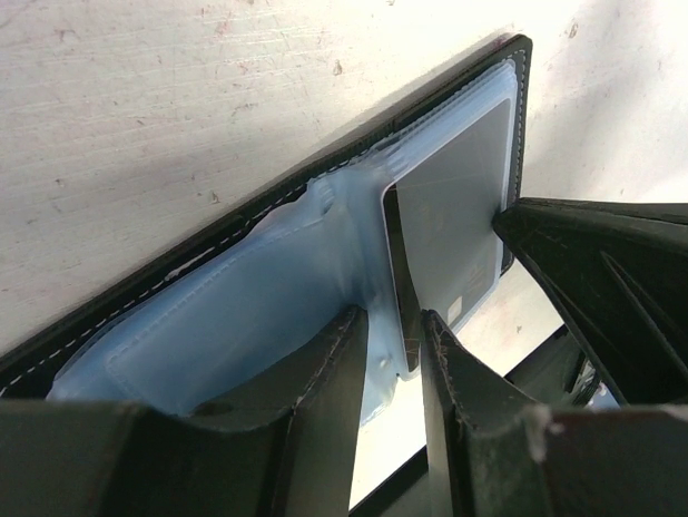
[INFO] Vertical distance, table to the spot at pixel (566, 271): 4.0 centimeters.
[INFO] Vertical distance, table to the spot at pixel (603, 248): 4.8 centimeters.
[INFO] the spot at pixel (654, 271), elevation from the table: 6.4 centimeters.
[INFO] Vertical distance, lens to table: 9.1 centimeters.
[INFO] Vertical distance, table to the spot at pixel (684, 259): 6.9 centimeters.
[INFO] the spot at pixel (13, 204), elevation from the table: 0.0 centimeters.
